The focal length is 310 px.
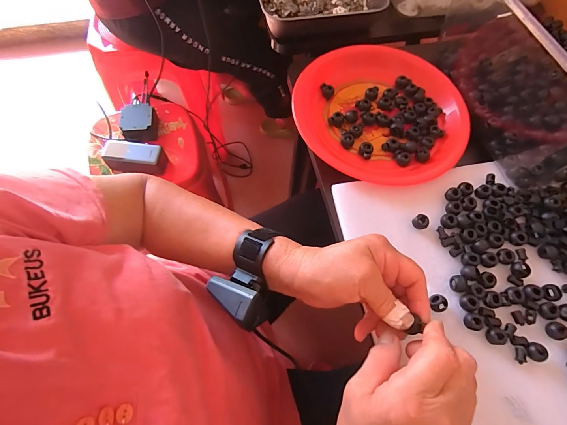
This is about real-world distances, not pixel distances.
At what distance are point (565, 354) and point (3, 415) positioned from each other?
451mm

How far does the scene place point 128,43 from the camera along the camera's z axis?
2.637 ft

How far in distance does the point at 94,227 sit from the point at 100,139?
0.608 m

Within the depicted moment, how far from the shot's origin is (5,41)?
140.2 cm

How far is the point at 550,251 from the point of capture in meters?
0.339

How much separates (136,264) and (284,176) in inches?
38.92

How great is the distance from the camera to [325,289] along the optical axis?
270mm

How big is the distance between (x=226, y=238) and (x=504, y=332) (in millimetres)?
292

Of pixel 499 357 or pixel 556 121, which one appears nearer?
pixel 499 357

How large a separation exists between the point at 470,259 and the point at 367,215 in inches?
4.63

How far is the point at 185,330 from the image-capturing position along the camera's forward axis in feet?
0.904

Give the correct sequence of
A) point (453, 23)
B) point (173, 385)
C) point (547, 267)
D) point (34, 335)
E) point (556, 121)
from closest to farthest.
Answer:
point (34, 335), point (173, 385), point (547, 267), point (556, 121), point (453, 23)

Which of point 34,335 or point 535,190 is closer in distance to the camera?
point 34,335

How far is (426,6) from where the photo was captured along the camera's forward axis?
50.7cm

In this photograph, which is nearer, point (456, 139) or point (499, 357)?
point (499, 357)

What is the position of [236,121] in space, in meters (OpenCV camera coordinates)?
(-0.192, -0.375, 1.277)

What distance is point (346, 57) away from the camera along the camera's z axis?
1.492ft

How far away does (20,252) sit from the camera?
20.5 centimetres

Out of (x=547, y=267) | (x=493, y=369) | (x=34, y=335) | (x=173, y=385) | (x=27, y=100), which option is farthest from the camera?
(x=27, y=100)

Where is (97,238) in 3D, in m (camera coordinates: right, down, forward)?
(-0.165, 0.023, 0.276)

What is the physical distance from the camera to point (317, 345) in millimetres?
819

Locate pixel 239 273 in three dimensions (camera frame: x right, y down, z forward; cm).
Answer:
(-4.4, 6.1, 31.4)

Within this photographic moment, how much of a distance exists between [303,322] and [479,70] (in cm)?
67.5
